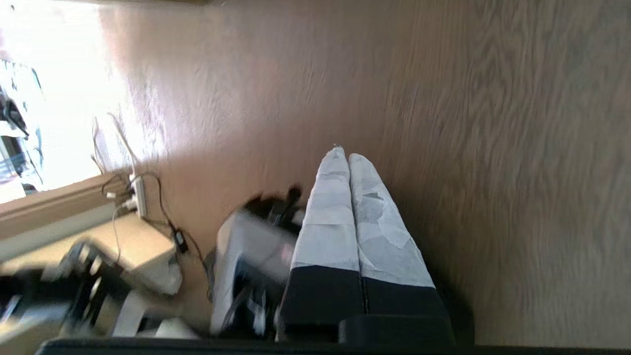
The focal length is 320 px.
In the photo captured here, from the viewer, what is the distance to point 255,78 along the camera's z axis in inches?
29.40

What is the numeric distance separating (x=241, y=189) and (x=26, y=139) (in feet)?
9.57

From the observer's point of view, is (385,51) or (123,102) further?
(123,102)

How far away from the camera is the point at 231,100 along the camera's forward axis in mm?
824

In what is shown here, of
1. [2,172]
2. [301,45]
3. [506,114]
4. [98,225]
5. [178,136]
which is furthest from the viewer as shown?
[2,172]

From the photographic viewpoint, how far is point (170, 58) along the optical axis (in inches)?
36.29

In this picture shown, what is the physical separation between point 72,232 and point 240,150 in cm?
105.1

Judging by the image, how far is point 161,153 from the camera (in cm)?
117.8

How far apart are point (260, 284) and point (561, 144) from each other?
51.3 cm

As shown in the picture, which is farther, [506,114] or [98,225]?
[98,225]

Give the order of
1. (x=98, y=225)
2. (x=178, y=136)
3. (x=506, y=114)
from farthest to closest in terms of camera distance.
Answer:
(x=98, y=225), (x=178, y=136), (x=506, y=114)

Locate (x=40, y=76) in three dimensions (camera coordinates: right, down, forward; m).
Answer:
(-1.630, -0.592, 1.837)

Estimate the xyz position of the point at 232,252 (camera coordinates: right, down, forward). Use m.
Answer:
(-0.153, 0.134, 0.566)

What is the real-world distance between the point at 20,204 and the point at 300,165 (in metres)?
1.29

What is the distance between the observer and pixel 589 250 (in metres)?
0.46

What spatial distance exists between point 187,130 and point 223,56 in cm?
31.9

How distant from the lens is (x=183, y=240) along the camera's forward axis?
51.23 inches

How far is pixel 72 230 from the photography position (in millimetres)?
1374

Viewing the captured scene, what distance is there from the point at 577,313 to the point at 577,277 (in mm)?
66

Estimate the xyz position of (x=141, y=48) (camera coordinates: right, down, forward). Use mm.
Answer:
(-561, -412, 999)

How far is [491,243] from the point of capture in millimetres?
538

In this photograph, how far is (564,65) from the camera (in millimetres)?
405

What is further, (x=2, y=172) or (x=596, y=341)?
(x=2, y=172)
